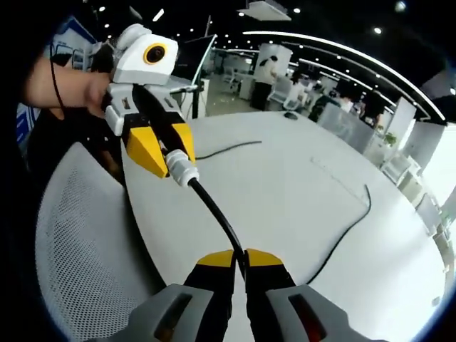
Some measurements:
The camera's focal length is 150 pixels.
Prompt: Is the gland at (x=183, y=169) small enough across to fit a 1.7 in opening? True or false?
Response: True

